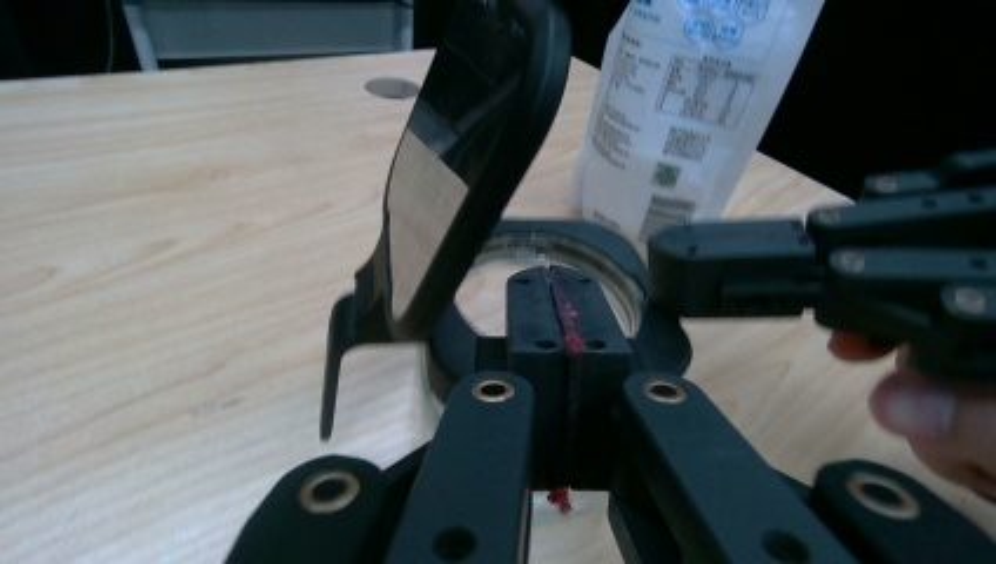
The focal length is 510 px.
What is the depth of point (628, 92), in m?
0.258
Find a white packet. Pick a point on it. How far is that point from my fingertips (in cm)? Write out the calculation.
Where the fingertips would meet: pixel (541, 316), depth ≈ 11.4 cm
White packet: pixel (701, 62), depth ≈ 23.5 cm
Ahead = object depth - fingertip depth = 23.5 - 11.4 = 12.1 cm
Right of the fingertips ≈ 8.4 cm
Down from the fingertips ≈ -11.0 cm
Total distance = √(ahead² + right² + down²) = √(12.1² + 8.4² + (-11.0)²) = 18.4 cm
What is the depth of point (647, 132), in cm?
26.1
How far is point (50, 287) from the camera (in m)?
0.229
